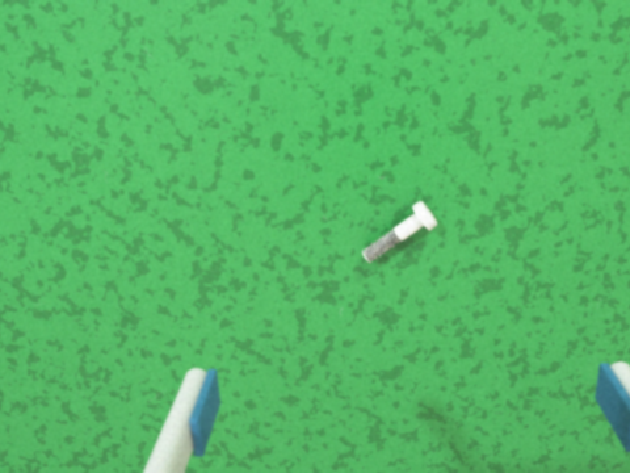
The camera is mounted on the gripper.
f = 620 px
Prompt: Is the fingertip distance to the bolt at (402, 231) shorter than 50 millimeters?
a: No b: Yes
Response: a

Prompt: Am I to the right of pixel (572, 276), meaning I should slide left?
a: Yes b: No
Response: b

Prompt: Pixel (605, 315) on the left side of the tool?
a: No b: Yes
Response: a

Prompt: After a 140 millimeters push forward along its pointing axis, is the end effector still shy of pixel (605, 315)?
a: Yes b: No
Response: b

Prompt: Does the TCP fall short of pixel (572, 276) after 190 millimeters along its heading?
a: Yes b: No
Response: b

